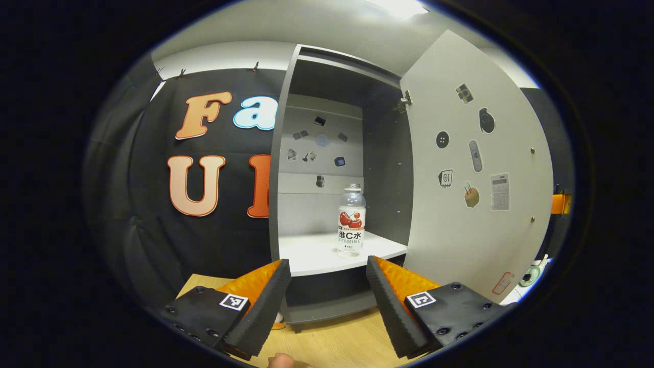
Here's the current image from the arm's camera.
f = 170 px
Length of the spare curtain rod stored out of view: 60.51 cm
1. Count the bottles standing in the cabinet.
There is one bottle in the cabinet.
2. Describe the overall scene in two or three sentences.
A grey cabinet stands with its door swung open to the right, showing a clear bottle with a red fruit design on a white surface inside. Large colourful letters hang on a black curtain to the left, and stickers decorate the door and the inside of the cabinet. The two black and orange jaws of a gripper reach in from the bottom of the view.
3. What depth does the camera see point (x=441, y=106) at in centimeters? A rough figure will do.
29cm
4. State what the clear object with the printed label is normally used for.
It is a bottle, normally used for holding a drink.
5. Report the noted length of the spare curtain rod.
The spare curtain rod is noted as 60.51 cm long.
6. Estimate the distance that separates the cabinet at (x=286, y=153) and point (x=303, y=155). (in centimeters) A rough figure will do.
6cm
